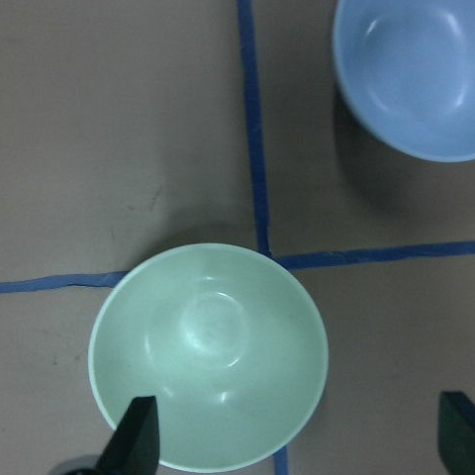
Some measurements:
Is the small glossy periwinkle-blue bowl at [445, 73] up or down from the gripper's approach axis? up
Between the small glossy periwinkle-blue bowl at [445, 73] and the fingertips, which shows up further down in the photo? the fingertips
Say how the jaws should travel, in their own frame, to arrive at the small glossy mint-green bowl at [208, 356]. left: 5.0 cm, down: 4.2 cm, forward: 15.5 cm
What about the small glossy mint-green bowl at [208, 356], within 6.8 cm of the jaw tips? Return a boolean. false
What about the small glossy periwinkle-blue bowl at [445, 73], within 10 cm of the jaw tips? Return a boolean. false
